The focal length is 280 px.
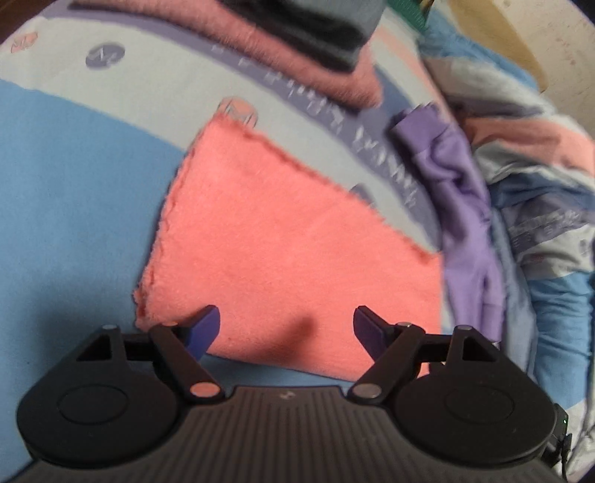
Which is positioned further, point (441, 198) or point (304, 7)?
point (441, 198)

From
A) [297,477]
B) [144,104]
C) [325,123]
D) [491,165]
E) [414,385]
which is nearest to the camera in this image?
[297,477]

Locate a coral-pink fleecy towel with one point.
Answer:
[283, 253]

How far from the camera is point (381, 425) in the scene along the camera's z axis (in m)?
0.05

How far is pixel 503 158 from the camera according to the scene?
1.790ft

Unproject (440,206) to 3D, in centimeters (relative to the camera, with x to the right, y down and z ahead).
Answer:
(24.9, -5.9, 40.5)

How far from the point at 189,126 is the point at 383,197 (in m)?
0.26

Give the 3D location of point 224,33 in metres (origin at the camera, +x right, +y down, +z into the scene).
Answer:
(-0.076, -0.243, 0.249)

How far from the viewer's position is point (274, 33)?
0.865 ft

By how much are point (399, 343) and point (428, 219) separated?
376 millimetres

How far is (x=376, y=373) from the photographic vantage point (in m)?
0.07

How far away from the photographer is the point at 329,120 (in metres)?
0.33

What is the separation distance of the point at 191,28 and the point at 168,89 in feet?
0.33

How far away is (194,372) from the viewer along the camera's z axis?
6.8 centimetres

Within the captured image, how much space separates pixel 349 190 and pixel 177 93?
0.725 ft

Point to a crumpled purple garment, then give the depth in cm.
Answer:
(461, 208), 39.3 cm

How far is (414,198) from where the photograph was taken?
39.7cm

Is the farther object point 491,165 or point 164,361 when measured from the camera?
point 491,165

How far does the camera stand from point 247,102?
0.28m
